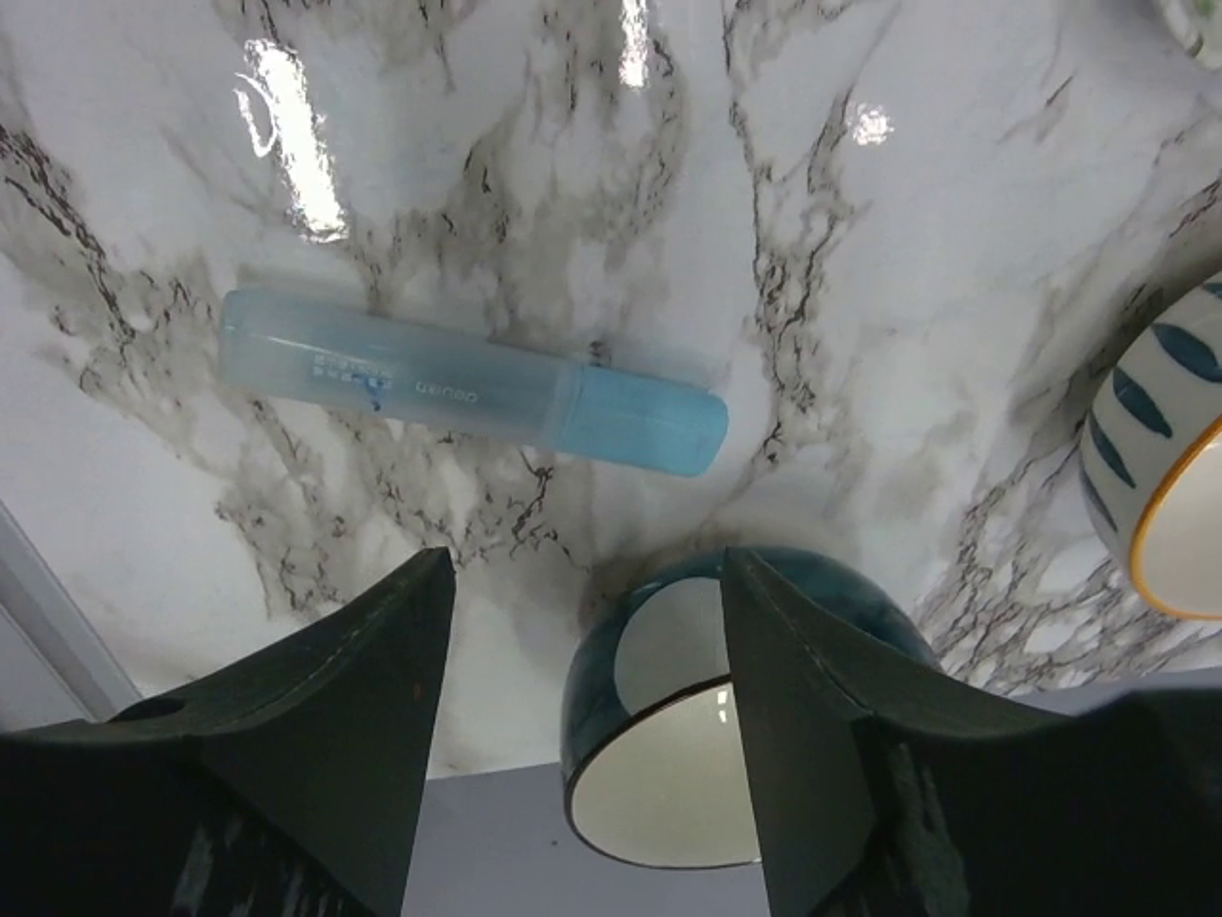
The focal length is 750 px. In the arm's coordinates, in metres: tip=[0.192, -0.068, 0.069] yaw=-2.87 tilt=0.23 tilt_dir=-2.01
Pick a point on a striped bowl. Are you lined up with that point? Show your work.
Striped bowl: at (1167, 459)
Spot straight below the gripper: (563, 436)
Error right in the image: about 0.136 m
Error up in the image: about 0.001 m
Image right, in the arm's axes = (cos(yaw), sin(yaw)) = (cos(-2.87), sin(-2.87)) = (-0.963, -0.268)
Image up, in the arm's axes = (-sin(yaw), cos(yaw)) = (0.268, -0.963)
Move = error right * image right + error up * image up = 0.136 * (-0.963, -0.268) + 0.001 * (0.268, -0.963) = (-0.131, -0.037) m
New position = tip + move = (0.192, -0.068) + (-0.131, -0.037) = (0.061, -0.105) m
Distance to move = sqrt((-0.131)^2 + (-0.037)^2) = 0.136 m
Lined up (within 0.02 m)? 0.136 >= 0.02, so no
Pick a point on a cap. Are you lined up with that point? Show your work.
Cap: at (650, 415)
Spot straight below the gripper: (563, 436)
Error right in the image: about 0.021 m
Error up in the image: about 0.002 m
Image right, in the arm's axes = (cos(yaw), sin(yaw)) = (cos(-2.87), sin(-2.87)) = (-0.963, -0.268)
Image up, in the arm's axes = (-sin(yaw), cos(yaw)) = (0.268, -0.963)
Move = error right * image right + error up * image up = 0.021 * (-0.963, -0.268) + 0.002 * (0.268, -0.963) = (-0.020, -0.008) m
New position = tip + move = (0.192, -0.068) + (-0.020, -0.008) = (0.172, -0.076) m
Distance to move = sqrt((-0.020)^2 + (-0.008)^2) = 0.022 m
Lined up (within 0.02 m)? 0.022 >= 0.02, so no
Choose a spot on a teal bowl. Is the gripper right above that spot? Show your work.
Teal bowl: at (659, 665)
Spot straight below the gripper: (563, 436)
Error right in the image: about 0.017 m
Error up in the image: about -0.045 m
Image right, in the arm's axes = (cos(yaw), sin(yaw)) = (cos(-2.87), sin(-2.87)) = (-0.963, -0.268)
Image up, in the arm's axes = (-sin(yaw), cos(yaw)) = (0.268, -0.963)
Move = error right * image right + error up * image up = 0.017 * (-0.963, -0.268) + (-0.045) * (0.268, -0.963) = (-0.028, 0.039) m
New position = tip + move = (0.192, -0.068) + (-0.028, 0.039) = (0.164, -0.029) m
Distance to move = sqrt((-0.028)^2 + 0.039^2) = 0.048 m
Lined up (within 0.02 m)? 0.048 >= 0.02, so no
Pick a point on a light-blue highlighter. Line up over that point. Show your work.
Light-blue highlighter: at (401, 373)
Spot straight below the gripper: (563, 436)
Error right in the image: about -0.034 m
Error up in the image: about 0.020 m
Image right, in the arm's axes = (cos(yaw), sin(yaw)) = (cos(-2.87), sin(-2.87)) = (-0.963, -0.268)
Image up, in the arm's axes = (-sin(yaw), cos(yaw)) = (0.268, -0.963)
Move = error right * image right + error up * image up = -0.034 * (-0.963, -0.268) + 0.020 * (0.268, -0.963) = (0.038, -0.010) m
New position = tip + move = (0.192, -0.068) + (0.038, -0.010) = (0.230, -0.078) m
Distance to move = sqrt(0.038^2 + (-0.010)^2) = 0.039 m
Already lined up (within 0.02 m)? 0.039 >= 0.02, so no
